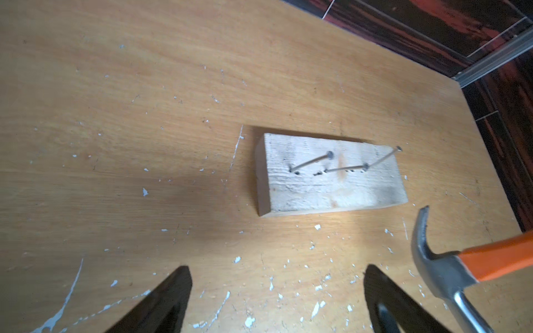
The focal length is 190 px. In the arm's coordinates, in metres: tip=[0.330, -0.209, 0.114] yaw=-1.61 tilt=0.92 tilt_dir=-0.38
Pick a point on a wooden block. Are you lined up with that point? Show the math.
Wooden block: at (313, 191)
Where the gripper would land if lowered vertically: (230, 261)
Gap right in the image ≈ 0.076 m
Gap up in the image ≈ 0.064 m
Image right, in the arm's axes = (cos(yaw), sin(yaw)) = (cos(-1.61), sin(-1.61)) = (-0.039, -0.999)
Image up, in the arm's axes = (-sin(yaw), cos(yaw)) = (0.999, -0.039)
Move = gap right × image right + gap up × image up = 0.076 × (-0.039, -0.999) + 0.064 × (0.999, -0.039) = (0.061, -0.078) m
Goal = tip + move = (0.330, -0.209) + (0.061, -0.078) = (0.391, -0.287) m
Distance to move = √(0.061² + (-0.078)²) = 0.099 m
Lined up (within 0.02 m)? 0.099 ≥ 0.02, so no
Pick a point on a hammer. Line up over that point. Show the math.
Hammer: at (450, 271)
Where the gripper would land if lowered vertically: (230, 261)
Gap right in the image ≈ 0.199 m
Gap up in the image ≈ -0.009 m
Image right, in the arm's axes = (cos(yaw), sin(yaw)) = (cos(-1.61), sin(-1.61)) = (-0.039, -0.999)
Image up, in the arm's axes = (-sin(yaw), cos(yaw)) = (0.999, -0.039)
Move = gap right × image right + gap up × image up = 0.199 × (-0.039, -0.999) + (-0.009) × (0.999, -0.039) = (-0.017, -0.198) m
Goal = tip + move = (0.330, -0.209) + (-0.017, -0.198) = (0.313, -0.407) m
Distance to move = √((-0.017)² + (-0.198)²) = 0.199 m
Lined up before moving (within 0.02 m)? 0.199 ≥ 0.02, so no
